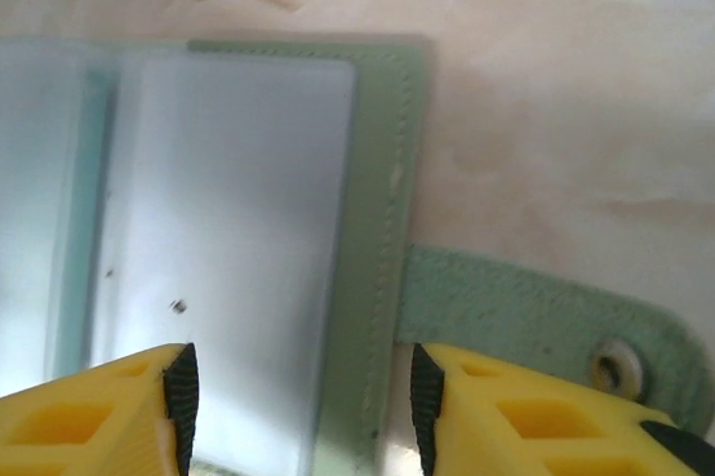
If I want the fingers aimed exactly at the matt sage-green bifold card holder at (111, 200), how do I shift them without going forward? A rough figure will do. left 5 centimeters; up 1 centimeter
Quick check: fingertips to the matt sage-green bifold card holder, along the approach axis, how far? A rough figure will do. 4 centimeters
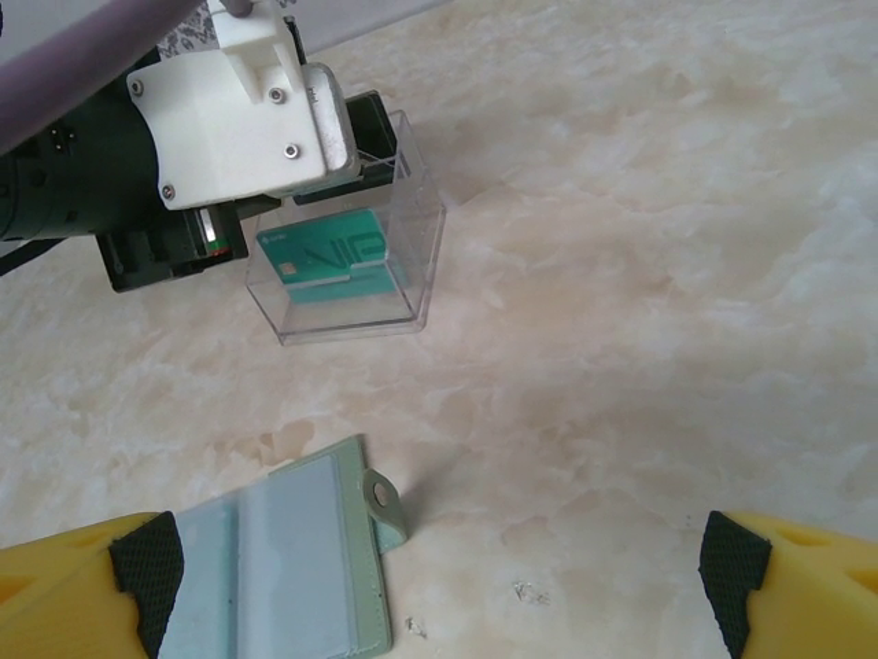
Quick check: fingertips to the teal credit card, along the approach axis, how far? A rough figure will do. 25 centimeters
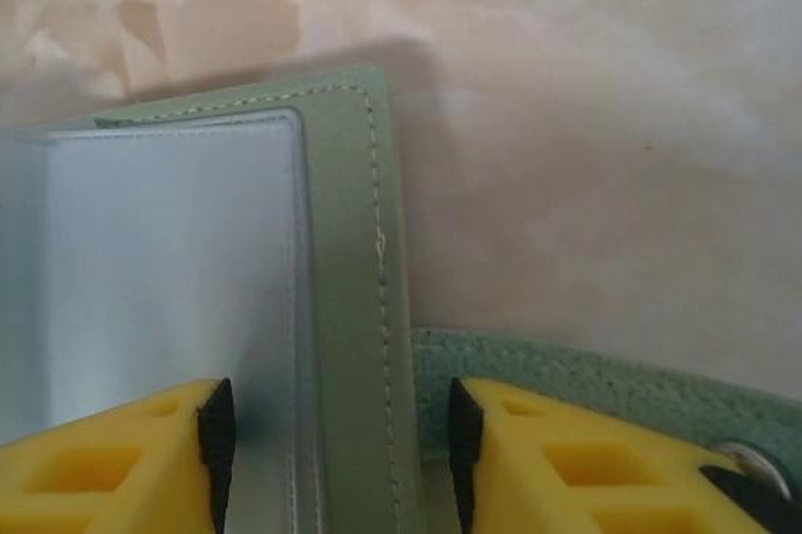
Quick check: fingertips to the matt sage-green bifold card holder at (87, 264), along the approach axis, how far? A rough figure will do. 2 centimeters
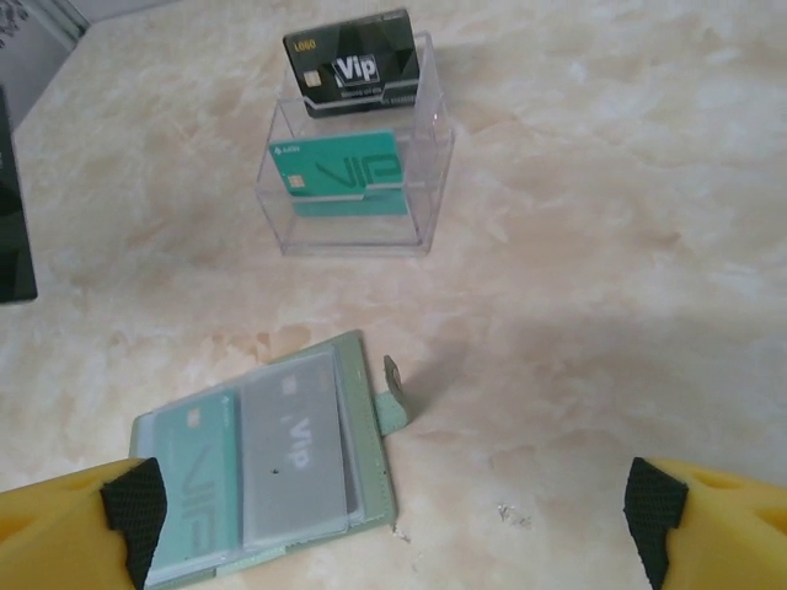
Quick check: fingertips to the teal card at (335, 175), along the approach axis, how far? A rough figure will do. 24 centimeters
